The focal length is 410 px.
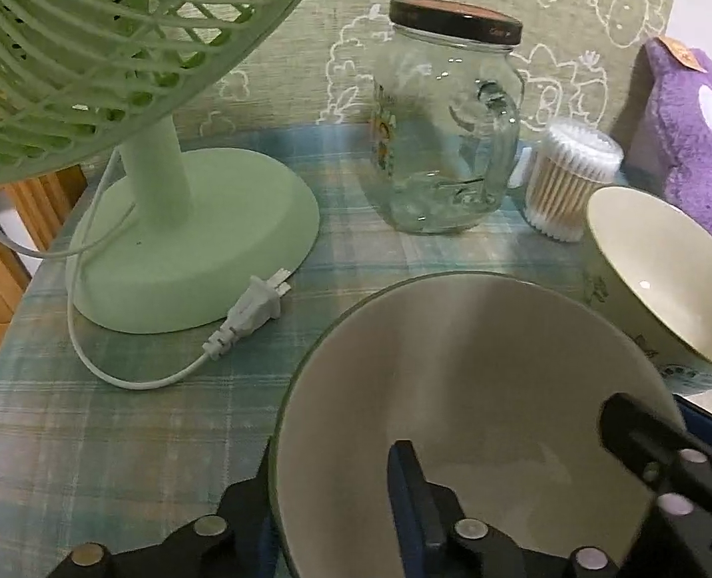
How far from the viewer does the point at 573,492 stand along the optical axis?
0.123 meters

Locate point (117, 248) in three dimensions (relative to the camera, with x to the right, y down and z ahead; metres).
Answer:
(-0.137, -0.027, 0.209)

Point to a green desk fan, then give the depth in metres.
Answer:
(193,238), 0.214 metres

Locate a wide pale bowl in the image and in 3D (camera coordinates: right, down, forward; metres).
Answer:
[466,378], at (0.040, 0.032, 0.142)

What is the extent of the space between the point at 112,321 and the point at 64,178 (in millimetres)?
203

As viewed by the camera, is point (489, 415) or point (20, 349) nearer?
point (489, 415)

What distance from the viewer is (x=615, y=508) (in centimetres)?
10.7

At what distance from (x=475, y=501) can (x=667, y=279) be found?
0.175 m

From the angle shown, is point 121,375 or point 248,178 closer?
point 121,375

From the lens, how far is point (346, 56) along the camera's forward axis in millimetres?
291

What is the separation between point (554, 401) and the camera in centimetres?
13.4

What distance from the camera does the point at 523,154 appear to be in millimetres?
261

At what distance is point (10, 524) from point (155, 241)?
17.0 cm

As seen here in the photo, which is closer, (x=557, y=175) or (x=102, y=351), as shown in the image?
(x=102, y=351)

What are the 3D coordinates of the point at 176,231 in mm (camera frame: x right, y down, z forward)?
(-101, -35, 217)

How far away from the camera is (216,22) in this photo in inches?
3.82

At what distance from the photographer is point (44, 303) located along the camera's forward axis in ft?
0.670

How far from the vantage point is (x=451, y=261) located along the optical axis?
0.239 m

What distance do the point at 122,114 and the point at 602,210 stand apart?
21.6 centimetres
